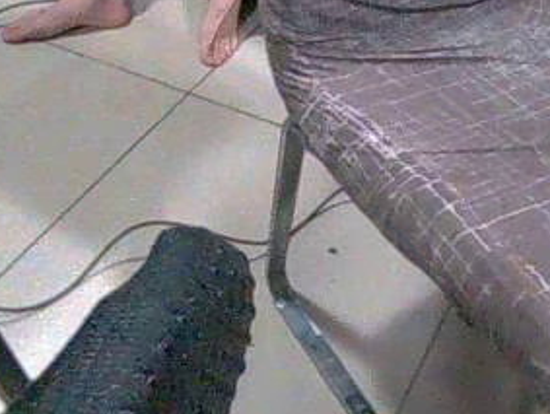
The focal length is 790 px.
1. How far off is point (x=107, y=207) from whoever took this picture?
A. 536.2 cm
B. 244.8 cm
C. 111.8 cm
C
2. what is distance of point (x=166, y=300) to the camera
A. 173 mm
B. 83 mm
B
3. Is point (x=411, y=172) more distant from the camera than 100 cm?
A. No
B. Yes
A
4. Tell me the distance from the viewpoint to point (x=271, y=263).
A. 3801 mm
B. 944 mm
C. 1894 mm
B
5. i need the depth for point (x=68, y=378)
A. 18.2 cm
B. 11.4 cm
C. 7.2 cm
C
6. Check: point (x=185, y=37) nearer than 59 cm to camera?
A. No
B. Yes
A
